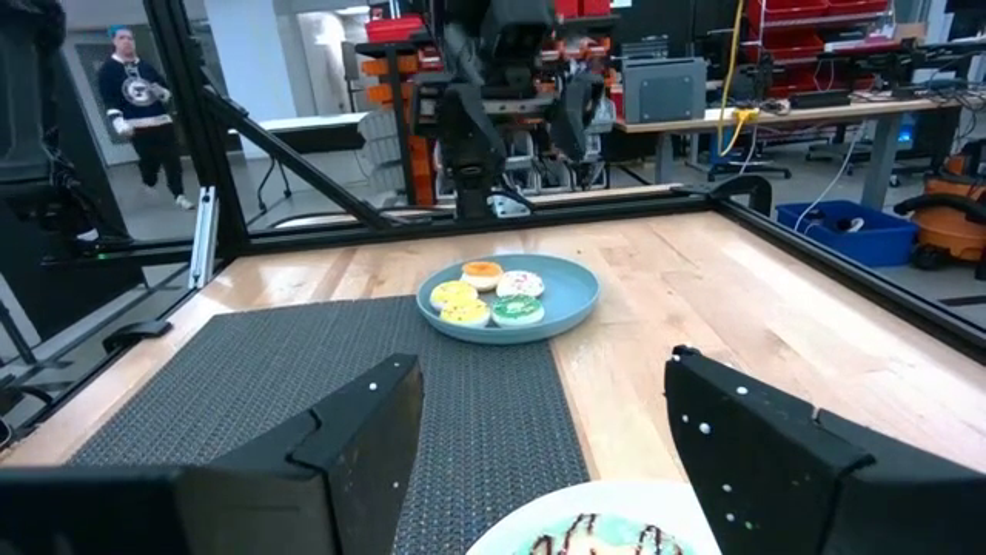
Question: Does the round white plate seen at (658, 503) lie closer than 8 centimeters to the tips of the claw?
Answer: Nope

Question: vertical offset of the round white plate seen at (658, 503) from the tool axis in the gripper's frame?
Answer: 13.5 centimeters down

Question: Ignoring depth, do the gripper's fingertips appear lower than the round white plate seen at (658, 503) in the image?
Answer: Nope

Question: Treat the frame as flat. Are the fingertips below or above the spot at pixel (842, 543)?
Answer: Above

